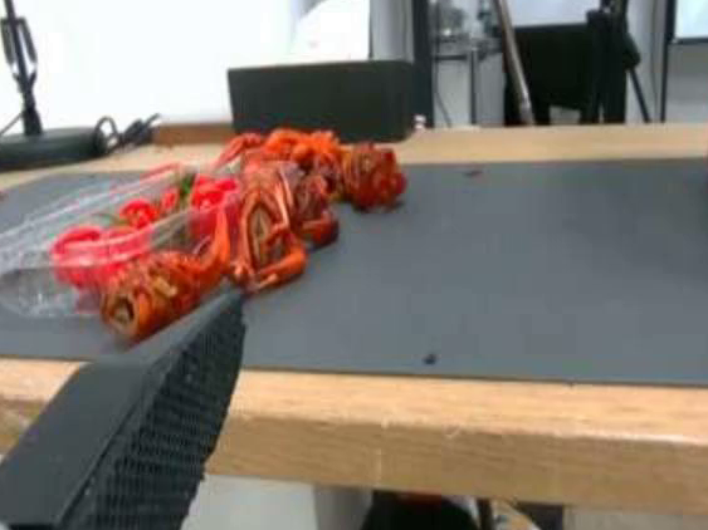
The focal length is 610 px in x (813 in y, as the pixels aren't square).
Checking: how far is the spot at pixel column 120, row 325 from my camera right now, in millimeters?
approx. 289 millimeters
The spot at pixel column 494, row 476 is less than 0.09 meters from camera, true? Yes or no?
no
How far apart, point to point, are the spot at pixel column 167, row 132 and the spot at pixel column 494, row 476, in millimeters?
approx. 842 millimeters
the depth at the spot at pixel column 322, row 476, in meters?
approx. 0.220 meters
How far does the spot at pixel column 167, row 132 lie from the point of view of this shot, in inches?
approx. 37.5 inches
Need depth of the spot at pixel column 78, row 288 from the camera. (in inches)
approx. 12.7 inches
